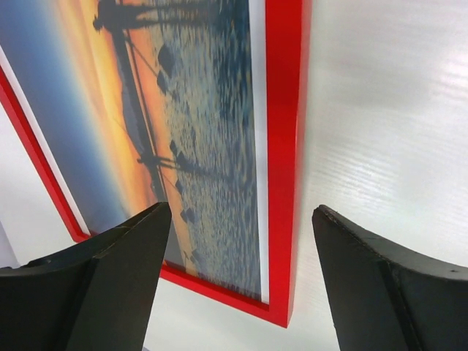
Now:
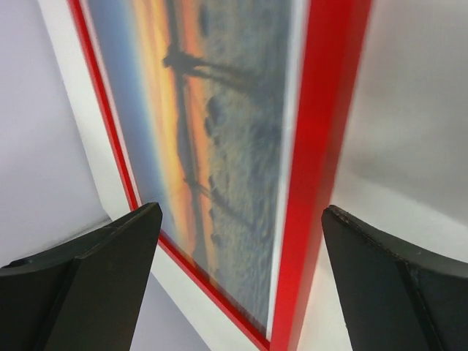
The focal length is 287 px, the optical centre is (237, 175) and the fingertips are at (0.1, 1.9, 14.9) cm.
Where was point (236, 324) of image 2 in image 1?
[223, 301]
